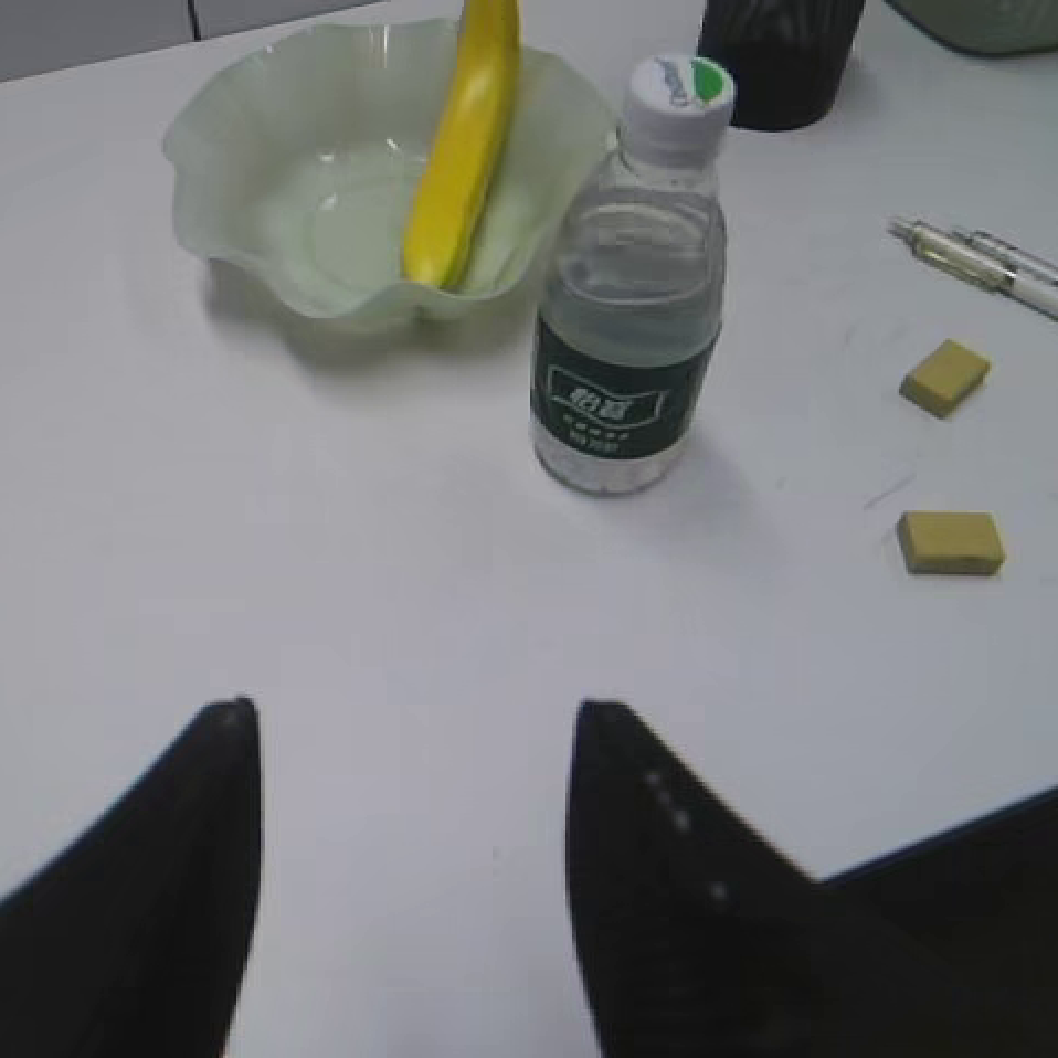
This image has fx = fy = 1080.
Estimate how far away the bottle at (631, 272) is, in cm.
36.6
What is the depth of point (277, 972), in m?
0.33
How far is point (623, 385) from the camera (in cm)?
38.5
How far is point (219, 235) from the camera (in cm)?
50.1
